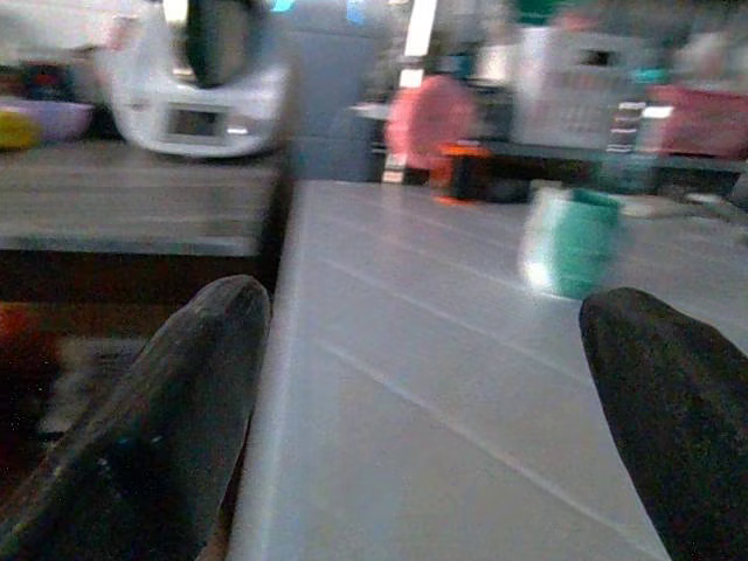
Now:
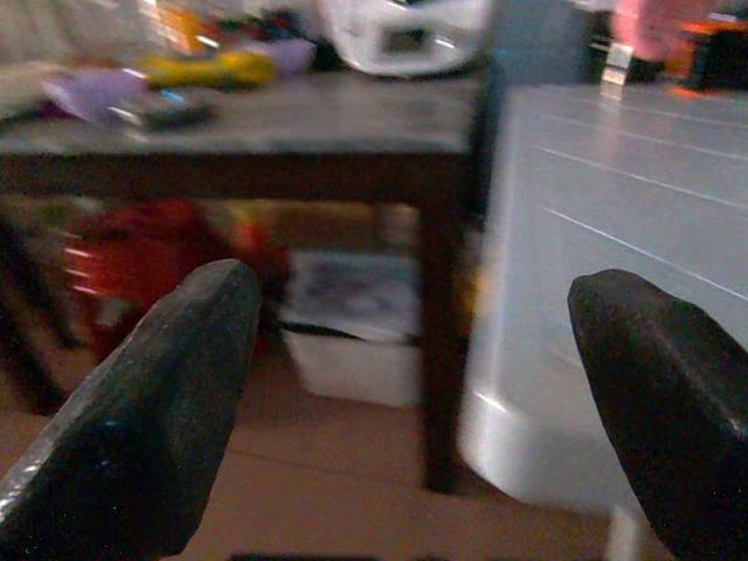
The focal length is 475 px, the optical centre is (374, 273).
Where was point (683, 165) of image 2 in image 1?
[444, 284]
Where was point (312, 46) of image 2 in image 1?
[88, 109]
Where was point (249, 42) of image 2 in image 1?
[0, 95]
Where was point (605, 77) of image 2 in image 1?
[385, 178]
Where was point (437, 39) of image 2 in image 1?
[230, 123]
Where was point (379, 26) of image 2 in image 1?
[166, 102]
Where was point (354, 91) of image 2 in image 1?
[135, 170]
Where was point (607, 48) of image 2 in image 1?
[385, 152]
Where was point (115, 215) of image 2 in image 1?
out of view
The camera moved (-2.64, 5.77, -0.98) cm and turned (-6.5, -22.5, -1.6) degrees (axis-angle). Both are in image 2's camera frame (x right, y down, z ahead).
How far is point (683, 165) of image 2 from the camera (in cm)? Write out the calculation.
In image 1: (444, 284)
Lens distortion: small
Corrected for the turn = (444, 284) rotated by (6.5, 22.5, 1.6) degrees = (659, 232)
Disparity in y = 232 - 165 = 67 px
Pixels from centre = 232 - 273 = -41 px
Depth = (focal length * move down - pixels from centre * move ahead) / disparity = (475 * 5.77 - (-41) * (-0.98)) / 67 = (2740.75 - 40.18) / 67 = 2700.57 / 67 = 40.3 cm
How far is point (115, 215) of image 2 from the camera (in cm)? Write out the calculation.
In image 1: out of view, so can't triangulate
Depth by eye: about 106.4 cm
